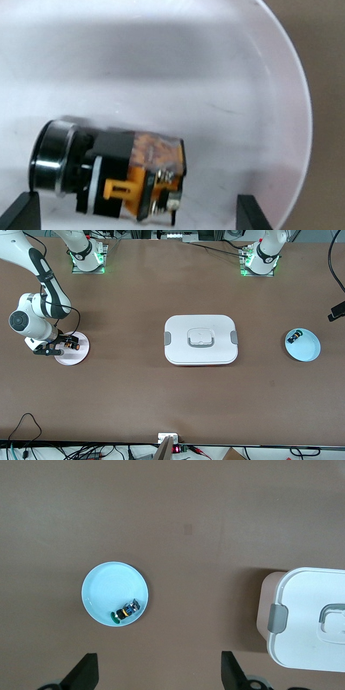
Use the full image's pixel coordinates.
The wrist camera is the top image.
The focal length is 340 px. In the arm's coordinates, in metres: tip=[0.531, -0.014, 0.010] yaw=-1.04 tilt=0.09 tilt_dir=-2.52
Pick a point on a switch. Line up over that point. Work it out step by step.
Switch: pixel (118, 171)
Going straight down, the gripper lands at: (141, 202)
Gap right in the picture ≈ -0.008 m
Gap up in the picture ≈ 0.027 m
Picture right, in the arm's axes = (cos(yaw), sin(yaw)) = (cos(-1.04), sin(-1.04)) = (0.506, -0.862)
Picture up, in the arm's axes = (-sin(yaw), cos(yaw)) = (0.862, 0.506)
Move = gap right × picture right + gap up × picture up = -0.008 × (0.506, -0.862) + 0.027 × (0.862, 0.506) = (0.019, 0.021) m
Target = tip + move = (0.531, -0.014) + (0.019, 0.021) = (0.550, 0.007) m
Distance to move = √(0.019² + 0.021²) = 0.028 m
Lined up to begin with (within 0.02 m)? 0.028 ≥ 0.02, so no
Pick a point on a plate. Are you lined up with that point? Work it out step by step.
Plate: pixel (109, 45)
Going straight down, the gripper lands at: (141, 202)
Gap right in the picture ≈ -0.014 m
Gap up in the picture ≈ 0.075 m
Picture right, in the arm's axes = (cos(yaw), sin(yaw)) = (cos(-1.04), sin(-1.04)) = (0.506, -0.862)
Picture up, in the arm's axes = (-sin(yaw), cos(yaw)) = (0.862, 0.506)
Move = gap right × picture right + gap up × picture up = -0.014 × (0.506, -0.862) + 0.075 × (0.862, 0.506) = (0.058, 0.050) m
Target = tip + move = (0.531, -0.014) + (0.058, 0.050) = (0.589, 0.036) m
Distance to move = √(0.058² + 0.050²) = 0.077 m
Lined up (within 0.02 m)? 0.077 ≥ 0.02, so no
